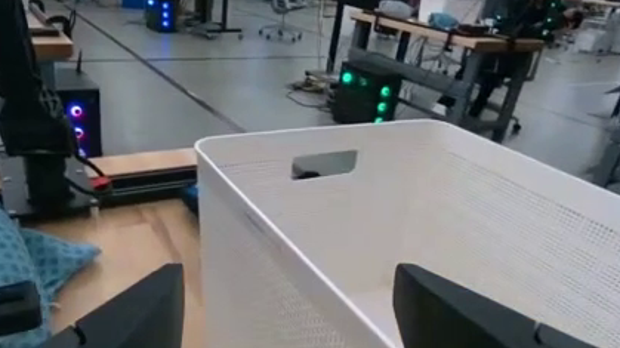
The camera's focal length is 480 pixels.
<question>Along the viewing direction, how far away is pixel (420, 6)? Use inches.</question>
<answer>140.3 in</answer>
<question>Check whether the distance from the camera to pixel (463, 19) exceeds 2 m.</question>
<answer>yes</answer>
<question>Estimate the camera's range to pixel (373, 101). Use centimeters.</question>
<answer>361.6 cm</answer>
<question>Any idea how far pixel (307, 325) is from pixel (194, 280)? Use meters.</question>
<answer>0.323 m</answer>
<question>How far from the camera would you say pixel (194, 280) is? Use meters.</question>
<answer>0.562 m</answer>
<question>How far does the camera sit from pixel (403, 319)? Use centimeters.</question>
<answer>10.4 cm</answer>
